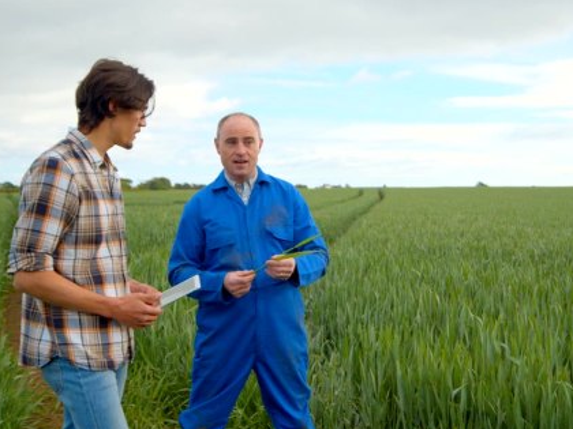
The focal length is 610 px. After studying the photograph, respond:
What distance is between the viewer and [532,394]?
2834mm

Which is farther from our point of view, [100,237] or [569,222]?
[569,222]

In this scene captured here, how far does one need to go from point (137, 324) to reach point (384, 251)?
8.16 meters

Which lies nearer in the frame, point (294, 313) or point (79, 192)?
point (79, 192)

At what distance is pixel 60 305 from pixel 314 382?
2505 mm

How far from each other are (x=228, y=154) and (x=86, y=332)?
4.05 feet

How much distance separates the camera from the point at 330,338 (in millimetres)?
5458

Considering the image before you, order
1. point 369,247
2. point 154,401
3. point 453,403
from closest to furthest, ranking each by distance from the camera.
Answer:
point 453,403 → point 154,401 → point 369,247

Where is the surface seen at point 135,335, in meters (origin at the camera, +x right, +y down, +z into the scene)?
(-1.30, 1.05, 5.40)

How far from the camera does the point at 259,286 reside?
10.0 feet

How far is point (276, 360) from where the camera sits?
3091mm

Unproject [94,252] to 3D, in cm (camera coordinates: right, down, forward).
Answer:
(-65, 13, 213)

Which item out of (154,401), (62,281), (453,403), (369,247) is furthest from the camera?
(369,247)

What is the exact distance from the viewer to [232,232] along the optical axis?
309 cm

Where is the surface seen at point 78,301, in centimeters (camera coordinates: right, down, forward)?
(-67, 28, 200)

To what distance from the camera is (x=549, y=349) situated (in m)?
3.65

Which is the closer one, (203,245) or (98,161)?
(98,161)

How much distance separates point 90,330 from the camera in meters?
2.08

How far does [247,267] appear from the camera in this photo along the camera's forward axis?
10.1 feet

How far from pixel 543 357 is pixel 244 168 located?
195 cm

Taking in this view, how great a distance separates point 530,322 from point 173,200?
35.7 m

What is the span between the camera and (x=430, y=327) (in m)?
4.73

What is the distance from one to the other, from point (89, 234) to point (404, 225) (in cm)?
1490
